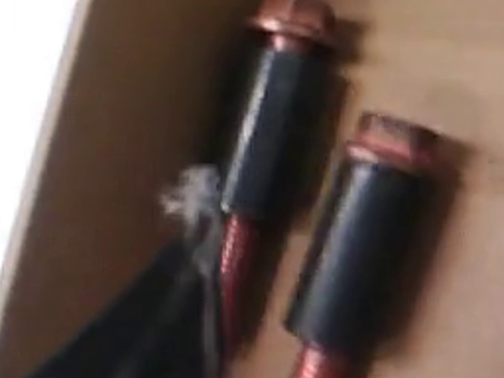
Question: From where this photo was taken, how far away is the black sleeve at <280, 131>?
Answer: That's 19.2 cm.

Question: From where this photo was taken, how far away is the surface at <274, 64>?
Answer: That's 19.2 cm.

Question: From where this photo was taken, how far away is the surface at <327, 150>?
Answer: That's 19.8 cm.

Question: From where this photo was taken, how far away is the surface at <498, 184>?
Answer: That's 17.9 cm.

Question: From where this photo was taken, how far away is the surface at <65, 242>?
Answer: That's 17.7 cm.

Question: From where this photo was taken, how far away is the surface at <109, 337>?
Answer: That's 9.9 cm.

